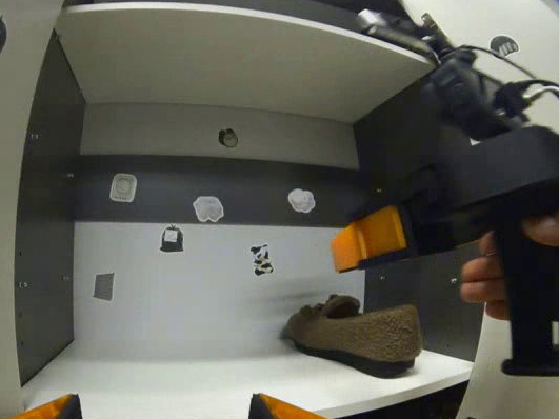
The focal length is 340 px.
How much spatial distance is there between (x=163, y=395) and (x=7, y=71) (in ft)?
1.099

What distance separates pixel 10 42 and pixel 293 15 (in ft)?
1.638

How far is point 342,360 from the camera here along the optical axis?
392mm

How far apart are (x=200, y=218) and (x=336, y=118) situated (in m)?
0.340

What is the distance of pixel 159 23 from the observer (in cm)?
32.8

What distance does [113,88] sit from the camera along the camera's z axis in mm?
455

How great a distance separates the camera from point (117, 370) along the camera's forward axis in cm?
30.7

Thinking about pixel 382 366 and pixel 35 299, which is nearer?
pixel 35 299

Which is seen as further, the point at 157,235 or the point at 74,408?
the point at 157,235

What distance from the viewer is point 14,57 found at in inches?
6.30

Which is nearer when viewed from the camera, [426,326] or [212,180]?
[426,326]

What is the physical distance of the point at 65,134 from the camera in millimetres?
368

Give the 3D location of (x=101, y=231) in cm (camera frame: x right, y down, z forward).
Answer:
(-26.5, 3.3, 45.2)

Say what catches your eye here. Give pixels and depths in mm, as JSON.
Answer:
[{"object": "cabinet", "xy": [220, 58], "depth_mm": 419}, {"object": "shoe", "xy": [355, 335], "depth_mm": 371}]

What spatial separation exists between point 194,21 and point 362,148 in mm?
392

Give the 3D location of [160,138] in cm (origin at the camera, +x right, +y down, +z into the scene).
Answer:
(-18.4, -13.5, 51.0)

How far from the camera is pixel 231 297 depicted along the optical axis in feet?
1.672

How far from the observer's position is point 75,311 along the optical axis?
1.375ft
